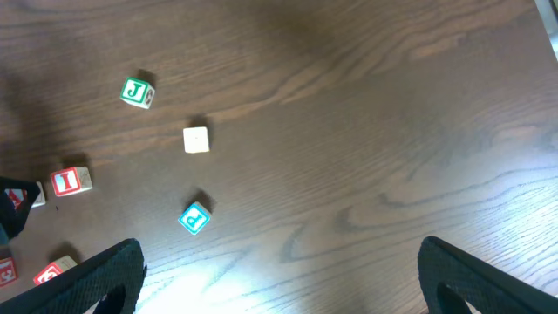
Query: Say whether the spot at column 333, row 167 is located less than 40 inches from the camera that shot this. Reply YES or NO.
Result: YES
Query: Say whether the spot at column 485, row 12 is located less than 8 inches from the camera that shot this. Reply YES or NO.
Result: NO
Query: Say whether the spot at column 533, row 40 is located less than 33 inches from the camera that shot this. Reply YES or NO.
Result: YES
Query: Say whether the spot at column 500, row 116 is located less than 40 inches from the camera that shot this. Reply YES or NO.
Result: YES
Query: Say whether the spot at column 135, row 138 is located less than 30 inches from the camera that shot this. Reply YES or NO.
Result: YES
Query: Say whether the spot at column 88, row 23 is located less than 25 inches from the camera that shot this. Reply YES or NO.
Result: YES
